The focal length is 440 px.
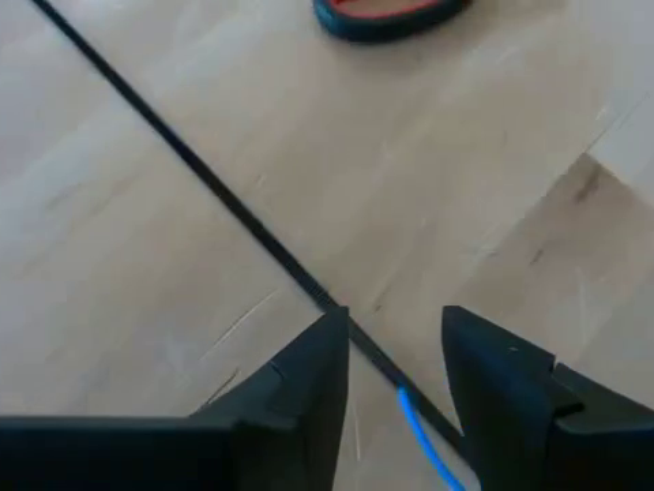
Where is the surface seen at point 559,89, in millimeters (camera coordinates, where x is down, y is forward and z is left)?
(-58, 160, -87)

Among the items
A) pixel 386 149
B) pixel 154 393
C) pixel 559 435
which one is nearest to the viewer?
pixel 559 435

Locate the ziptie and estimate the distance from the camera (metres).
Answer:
(188, 156), 0.151 metres

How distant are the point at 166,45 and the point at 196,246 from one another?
0.076m

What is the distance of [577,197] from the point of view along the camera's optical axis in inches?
5.86

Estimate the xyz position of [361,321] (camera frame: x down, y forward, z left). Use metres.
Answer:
(0.024, 0.138, -0.011)

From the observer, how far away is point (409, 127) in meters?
0.155

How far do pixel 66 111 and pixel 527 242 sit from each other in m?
0.162

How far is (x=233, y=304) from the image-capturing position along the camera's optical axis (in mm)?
138

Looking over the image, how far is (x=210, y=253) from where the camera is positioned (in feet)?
0.467

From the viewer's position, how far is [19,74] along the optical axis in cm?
15.7

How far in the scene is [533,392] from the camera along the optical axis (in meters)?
0.062

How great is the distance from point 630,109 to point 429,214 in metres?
0.089

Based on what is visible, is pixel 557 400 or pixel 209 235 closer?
pixel 557 400

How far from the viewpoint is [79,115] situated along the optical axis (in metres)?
0.154

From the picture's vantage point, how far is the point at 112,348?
13.5cm

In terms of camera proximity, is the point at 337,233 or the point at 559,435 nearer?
the point at 559,435

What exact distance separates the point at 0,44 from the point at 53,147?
1.79 inches
